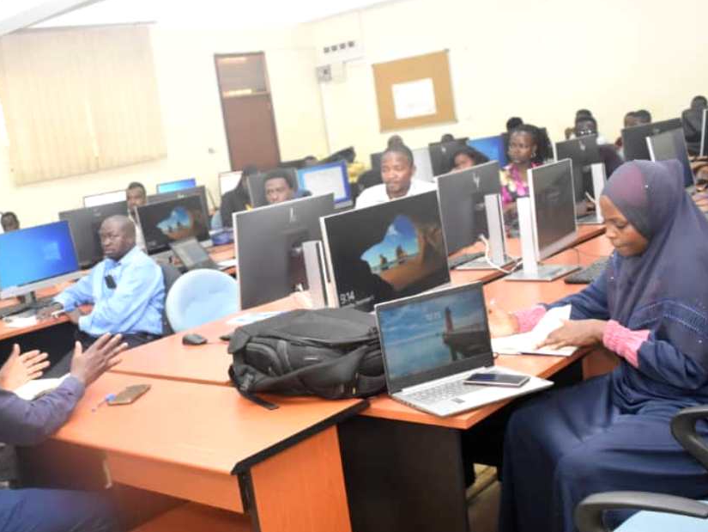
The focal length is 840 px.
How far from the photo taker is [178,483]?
2.05 m

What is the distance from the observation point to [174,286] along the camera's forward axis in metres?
3.58

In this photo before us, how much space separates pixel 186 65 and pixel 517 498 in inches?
318

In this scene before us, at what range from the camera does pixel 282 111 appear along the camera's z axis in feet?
35.3

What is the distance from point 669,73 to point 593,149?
14.4ft

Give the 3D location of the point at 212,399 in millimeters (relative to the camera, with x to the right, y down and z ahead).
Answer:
(-408, 383, 2373)

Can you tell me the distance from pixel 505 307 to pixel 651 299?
76 cm

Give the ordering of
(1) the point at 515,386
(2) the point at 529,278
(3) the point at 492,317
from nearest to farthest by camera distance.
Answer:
(1) the point at 515,386 → (3) the point at 492,317 → (2) the point at 529,278

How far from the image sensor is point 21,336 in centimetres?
453

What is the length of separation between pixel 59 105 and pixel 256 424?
699 cm

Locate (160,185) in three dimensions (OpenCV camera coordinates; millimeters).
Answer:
(-1911, -799, 8155)

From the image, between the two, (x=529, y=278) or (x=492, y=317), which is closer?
(x=492, y=317)

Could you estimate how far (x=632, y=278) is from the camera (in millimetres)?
2429

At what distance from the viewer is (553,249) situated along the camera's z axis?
3.68 m

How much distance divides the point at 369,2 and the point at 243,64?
1.70 m

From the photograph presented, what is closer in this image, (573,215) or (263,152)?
(573,215)

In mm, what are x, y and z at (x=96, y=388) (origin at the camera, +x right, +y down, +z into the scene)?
(-844, 400, 2672)

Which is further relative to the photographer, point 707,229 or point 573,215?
point 573,215

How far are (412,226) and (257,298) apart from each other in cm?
65

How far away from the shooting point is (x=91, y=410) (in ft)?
7.94

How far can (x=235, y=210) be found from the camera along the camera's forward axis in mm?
6912

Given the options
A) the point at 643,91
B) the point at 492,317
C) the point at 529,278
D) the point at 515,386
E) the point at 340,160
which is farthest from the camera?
the point at 643,91

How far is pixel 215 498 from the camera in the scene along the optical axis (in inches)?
77.6
